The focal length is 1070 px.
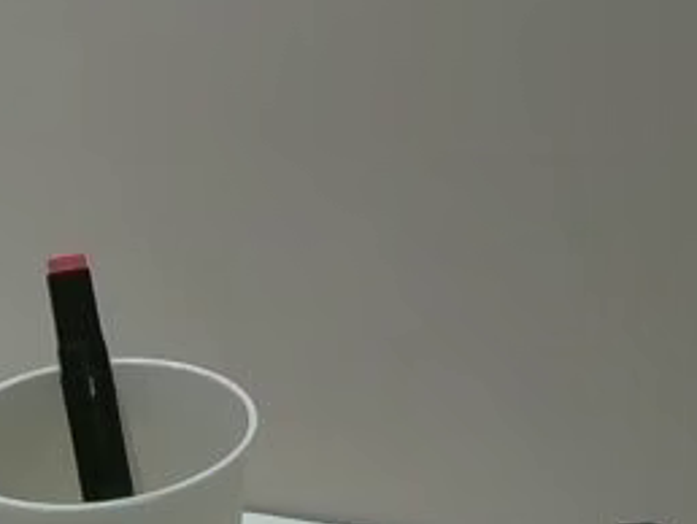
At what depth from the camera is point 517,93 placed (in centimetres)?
38.3

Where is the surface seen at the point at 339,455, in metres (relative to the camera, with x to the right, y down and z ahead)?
(-0.004, 0.084, 0.463)

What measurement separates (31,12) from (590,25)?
0.216m

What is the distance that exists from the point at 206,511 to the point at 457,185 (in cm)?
16.9

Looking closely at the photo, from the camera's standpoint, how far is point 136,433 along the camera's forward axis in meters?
0.347

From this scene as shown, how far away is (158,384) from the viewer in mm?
345

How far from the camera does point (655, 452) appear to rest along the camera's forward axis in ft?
1.389

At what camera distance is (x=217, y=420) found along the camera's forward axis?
33.5 cm

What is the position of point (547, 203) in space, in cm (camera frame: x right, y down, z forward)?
(7.4, -2.2, 39.5)

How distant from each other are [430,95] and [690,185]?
3.90 inches

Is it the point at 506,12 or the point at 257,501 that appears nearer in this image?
the point at 506,12

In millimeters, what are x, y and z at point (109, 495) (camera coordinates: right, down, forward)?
(-74, 72, 330)

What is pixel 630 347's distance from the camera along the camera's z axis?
0.409m

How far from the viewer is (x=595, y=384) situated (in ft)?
1.374

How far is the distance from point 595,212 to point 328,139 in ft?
0.343

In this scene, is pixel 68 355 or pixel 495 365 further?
pixel 495 365

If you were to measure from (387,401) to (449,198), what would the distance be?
0.312 feet

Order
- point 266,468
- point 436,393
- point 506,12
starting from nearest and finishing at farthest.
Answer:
1. point 506,12
2. point 436,393
3. point 266,468

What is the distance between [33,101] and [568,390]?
0.805 ft

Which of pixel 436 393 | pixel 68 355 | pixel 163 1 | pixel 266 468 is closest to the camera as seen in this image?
pixel 68 355

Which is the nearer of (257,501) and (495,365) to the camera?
(495,365)

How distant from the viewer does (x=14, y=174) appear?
0.450 metres

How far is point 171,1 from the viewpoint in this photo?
0.403 meters
